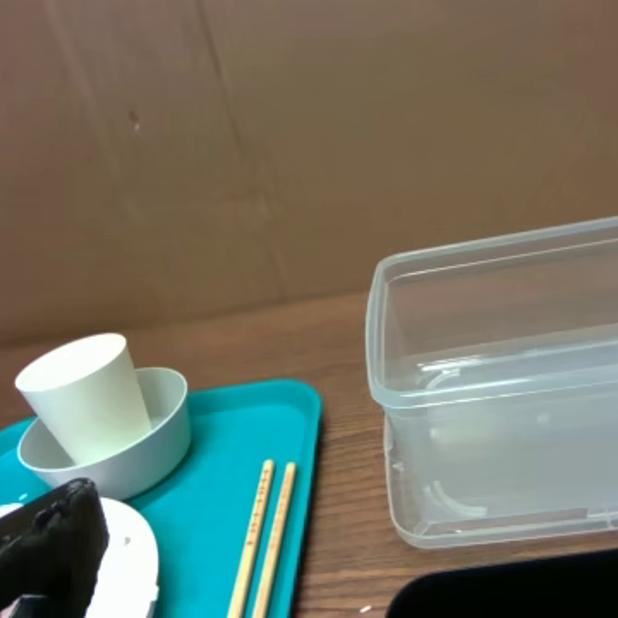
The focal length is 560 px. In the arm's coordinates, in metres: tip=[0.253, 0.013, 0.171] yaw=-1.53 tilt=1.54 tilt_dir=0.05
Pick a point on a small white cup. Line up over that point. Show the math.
Small white cup: pixel (76, 385)
Spot straight below the gripper: below the picture
Gap right in the picture ≈ -0.220 m
Gap up in the picture ≈ 0.236 m
Picture right, in the arm's axes = (cos(yaw), sin(yaw)) = (cos(-1.53), sin(-1.53)) = (0.041, -0.999)
Picture up, in the arm's axes = (-sin(yaw), cos(yaw)) = (0.999, 0.041)
Move = gap right × picture right + gap up × picture up = -0.220 × (0.041, -0.999) + 0.236 × (0.999, 0.041) = (0.227, 0.229) m
Target = tip + move = (0.253, 0.013) + (0.227, 0.229) = (0.480, 0.242) m
Distance to move = √(0.227² + 0.229²) = 0.322 m
Lined up already (within 0.02 m)? 0.322 ≥ 0.02, so no
